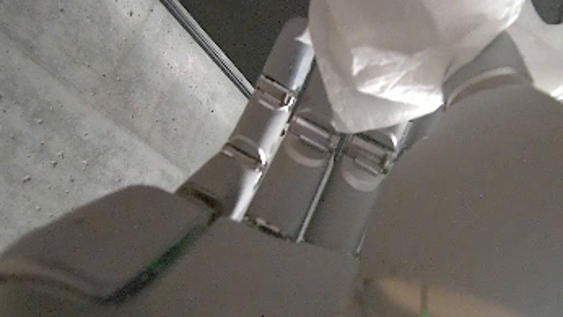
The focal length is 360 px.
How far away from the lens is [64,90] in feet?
1.977

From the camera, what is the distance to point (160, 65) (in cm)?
75.0

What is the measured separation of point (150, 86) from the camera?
0.732 metres

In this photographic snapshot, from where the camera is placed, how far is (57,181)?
23.19 inches

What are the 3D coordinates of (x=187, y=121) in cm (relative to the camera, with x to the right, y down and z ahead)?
(-18.6, -7.2, 80.7)

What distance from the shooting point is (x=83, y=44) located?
62.8cm

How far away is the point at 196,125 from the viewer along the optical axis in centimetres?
82.5

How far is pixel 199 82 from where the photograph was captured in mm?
832

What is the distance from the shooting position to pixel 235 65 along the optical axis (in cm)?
80.1

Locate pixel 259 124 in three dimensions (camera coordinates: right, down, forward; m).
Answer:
(-0.006, -0.010, 0.122)

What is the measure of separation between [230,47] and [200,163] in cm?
23.9

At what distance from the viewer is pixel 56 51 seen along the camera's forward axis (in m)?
0.593

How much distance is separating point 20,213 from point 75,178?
81 mm

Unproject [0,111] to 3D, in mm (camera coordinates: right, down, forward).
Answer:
(-345, -55, 535)
